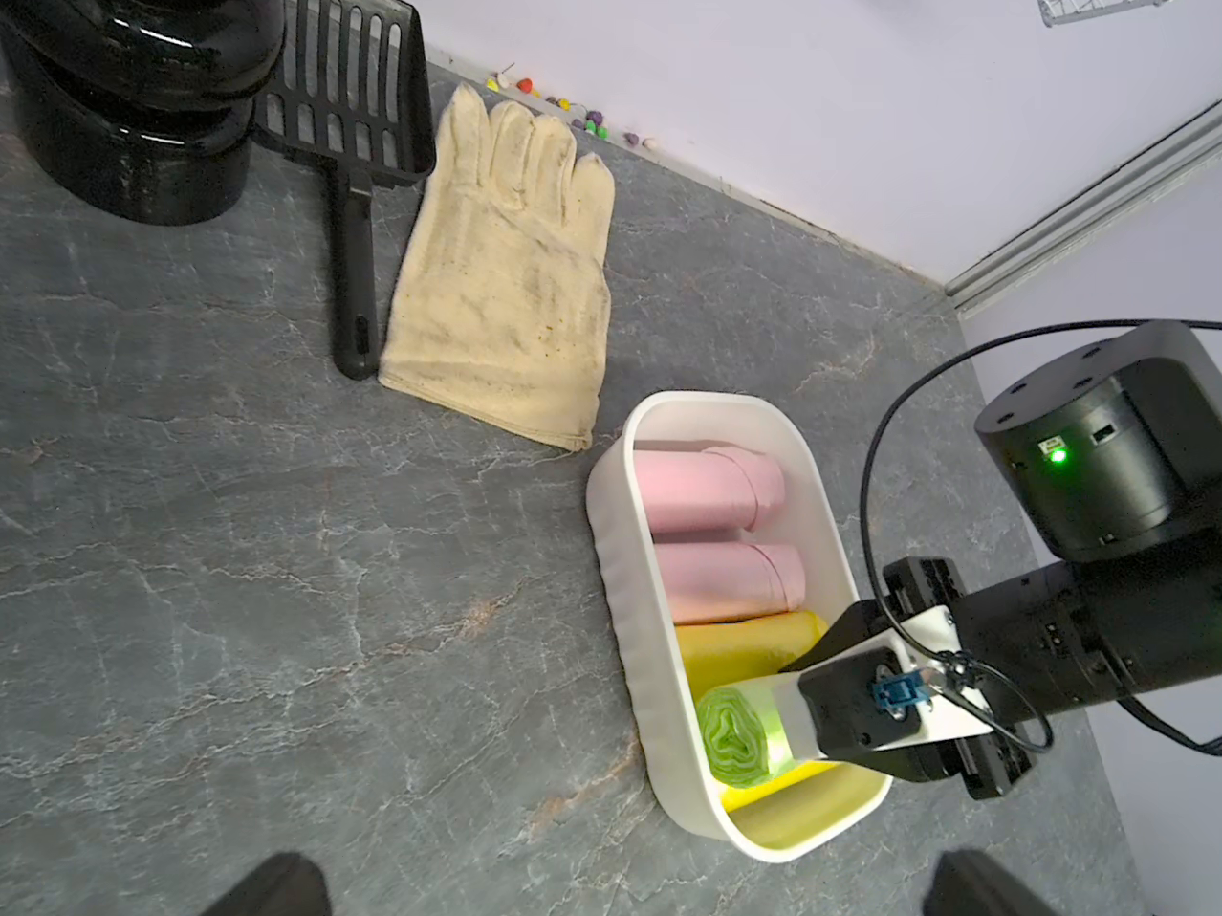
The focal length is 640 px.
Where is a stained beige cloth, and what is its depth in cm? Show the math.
Pixel: (495, 344)
Endpoints: (410, 239), (607, 291)
Apparent span = √((607 − 410)² + (291 − 239)²) = 204 px
True span ≈ 13.6 cm
Depth = focal length × true span ÷ apparent span = 640 × 13.6 ÷ 204 = 42.7 cm
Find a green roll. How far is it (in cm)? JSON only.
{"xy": [737, 714], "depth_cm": 31.5}
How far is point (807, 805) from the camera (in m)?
0.37
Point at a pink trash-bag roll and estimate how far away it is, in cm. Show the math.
Pixel: (725, 579)
Endpoints: (729, 542), (731, 619)
Apparent span = √((731 − 729)² + (619 − 542)²) = 77 px
True span ≈ 4.5 cm
Depth = focal length × true span ÷ apparent span = 640 × 4.5 ÷ 77 = 37.4 cm
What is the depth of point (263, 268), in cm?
33.3
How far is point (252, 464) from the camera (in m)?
0.30
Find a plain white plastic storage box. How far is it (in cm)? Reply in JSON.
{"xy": [789, 822], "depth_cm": 35.4}
